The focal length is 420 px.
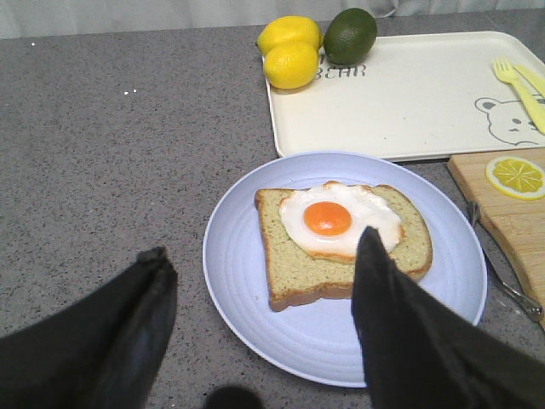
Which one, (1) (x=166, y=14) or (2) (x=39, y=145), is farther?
(1) (x=166, y=14)

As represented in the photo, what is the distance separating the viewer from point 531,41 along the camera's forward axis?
2.116 feet

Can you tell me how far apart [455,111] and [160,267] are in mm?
492

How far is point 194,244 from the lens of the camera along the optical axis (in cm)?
38.5

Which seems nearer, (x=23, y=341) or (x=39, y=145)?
(x=23, y=341)

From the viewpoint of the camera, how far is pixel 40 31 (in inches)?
26.27

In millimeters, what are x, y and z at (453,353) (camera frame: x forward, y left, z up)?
(73, -31, -29)

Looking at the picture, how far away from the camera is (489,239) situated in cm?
37.9

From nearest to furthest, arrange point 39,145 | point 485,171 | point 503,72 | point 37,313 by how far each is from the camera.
1. point 37,313
2. point 485,171
3. point 39,145
4. point 503,72

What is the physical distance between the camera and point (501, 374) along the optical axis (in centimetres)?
6.5

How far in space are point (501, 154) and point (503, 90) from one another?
15.4 cm

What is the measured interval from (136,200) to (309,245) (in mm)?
187

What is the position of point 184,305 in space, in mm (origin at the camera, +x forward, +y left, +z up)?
(341, 72, -98)

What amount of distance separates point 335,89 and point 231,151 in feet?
0.571

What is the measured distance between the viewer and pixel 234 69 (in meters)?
0.594

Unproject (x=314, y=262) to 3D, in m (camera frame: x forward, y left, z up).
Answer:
(0.338, -0.033, -0.063)

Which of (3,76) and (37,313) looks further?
(3,76)

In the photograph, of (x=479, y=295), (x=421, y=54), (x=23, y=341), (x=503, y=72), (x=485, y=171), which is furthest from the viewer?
(x=421, y=54)

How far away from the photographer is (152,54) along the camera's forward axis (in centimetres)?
62.7

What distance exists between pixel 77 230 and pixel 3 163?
0.482ft

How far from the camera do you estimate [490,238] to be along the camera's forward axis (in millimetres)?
380

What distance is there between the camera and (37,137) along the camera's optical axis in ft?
1.615
